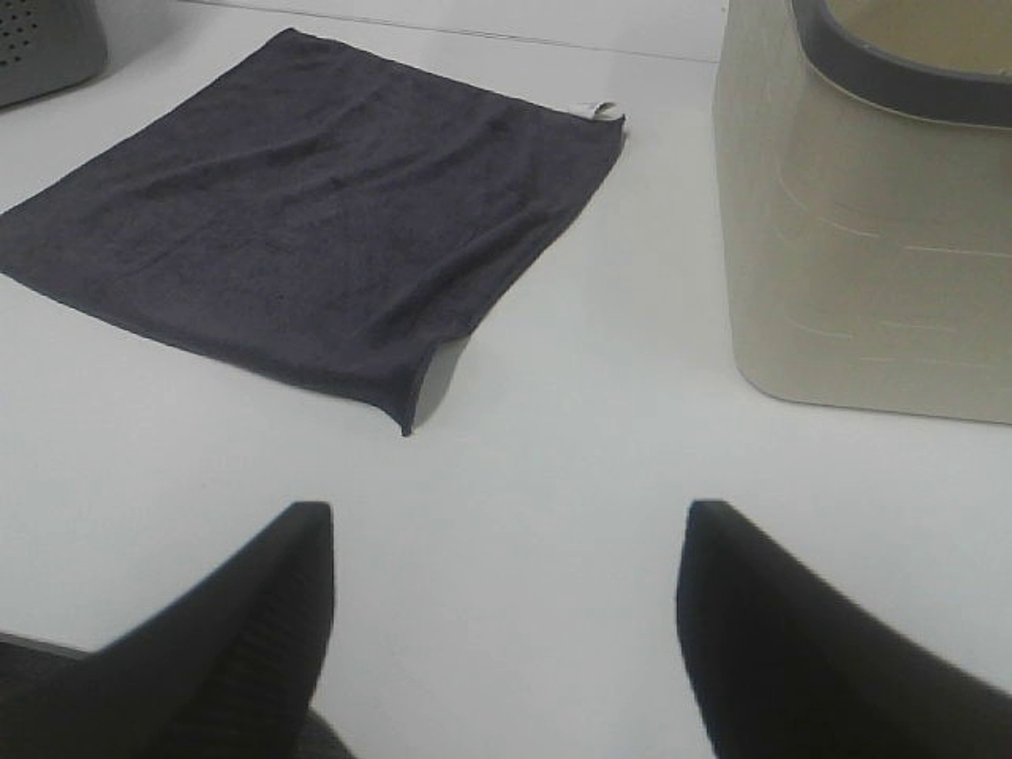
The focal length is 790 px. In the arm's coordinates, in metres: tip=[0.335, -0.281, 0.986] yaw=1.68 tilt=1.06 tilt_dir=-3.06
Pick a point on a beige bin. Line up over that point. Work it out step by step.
Beige bin: pixel (870, 236)
Spot straight below the gripper: below the image
Gap right in the image ≈ 0.161 m
Gap up in the image ≈ 0.196 m
Image right, in the arm's axes = (cos(yaw), sin(yaw)) = (cos(1.68), sin(1.68)) = (-0.109, 0.994)
Image up, in the arm's axes = (-sin(yaw), cos(yaw)) = (-0.994, -0.109)
Move = gap right × image right + gap up × image up = 0.161 × (-0.109, 0.994) + 0.196 × (-0.994, -0.109) = (-0.212, 0.139) m
New position = tip + move = (0.335, -0.281) + (-0.212, 0.139) = (0.123, -0.142) m
Distance to move = √((-0.212)² + 0.139²) = 0.254 m
Lined up before moving (within 0.02 m)? 0.254 ≥ 0.02, so no
